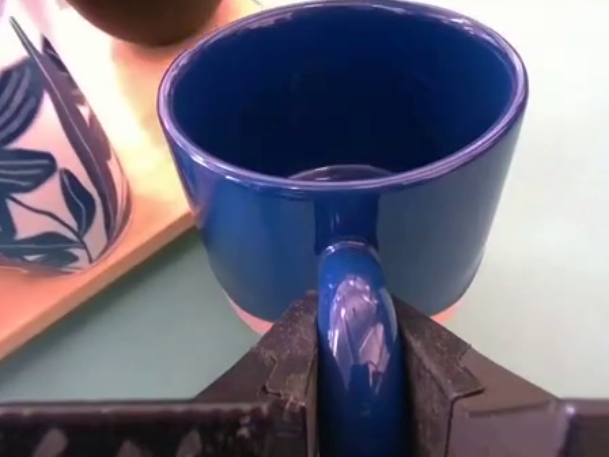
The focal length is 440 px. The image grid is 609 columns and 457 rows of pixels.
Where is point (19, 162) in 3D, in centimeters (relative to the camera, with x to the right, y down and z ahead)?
(-8.9, -2.1, 13.8)

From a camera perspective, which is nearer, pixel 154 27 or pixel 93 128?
pixel 93 128

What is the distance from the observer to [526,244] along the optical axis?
9.37 inches

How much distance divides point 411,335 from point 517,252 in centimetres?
18.4

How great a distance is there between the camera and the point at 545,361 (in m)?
0.209

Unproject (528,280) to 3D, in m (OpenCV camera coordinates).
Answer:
(0.117, 0.028, 0.229)

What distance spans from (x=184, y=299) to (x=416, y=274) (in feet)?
0.527

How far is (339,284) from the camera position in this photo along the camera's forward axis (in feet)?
0.294

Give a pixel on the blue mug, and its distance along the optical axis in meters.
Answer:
(344,161), 0.183 meters

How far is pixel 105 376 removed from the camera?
0.750 ft

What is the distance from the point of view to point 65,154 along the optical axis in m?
0.154

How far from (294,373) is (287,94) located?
0.124 metres

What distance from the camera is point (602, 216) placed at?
24.1cm

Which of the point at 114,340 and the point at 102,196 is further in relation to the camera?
the point at 114,340

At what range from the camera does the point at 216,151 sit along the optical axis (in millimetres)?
156

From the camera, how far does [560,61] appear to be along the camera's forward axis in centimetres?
29.5
